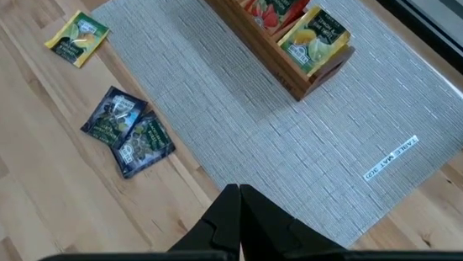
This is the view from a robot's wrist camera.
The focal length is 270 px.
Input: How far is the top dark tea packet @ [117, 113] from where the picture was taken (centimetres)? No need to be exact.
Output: 37 cm
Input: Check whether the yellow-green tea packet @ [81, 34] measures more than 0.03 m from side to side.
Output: yes
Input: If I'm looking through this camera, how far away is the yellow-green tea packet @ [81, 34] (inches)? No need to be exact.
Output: 16 in
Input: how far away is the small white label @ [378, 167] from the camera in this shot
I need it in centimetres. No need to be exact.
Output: 36 cm
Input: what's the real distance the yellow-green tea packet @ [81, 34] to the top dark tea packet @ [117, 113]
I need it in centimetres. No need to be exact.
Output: 14 cm
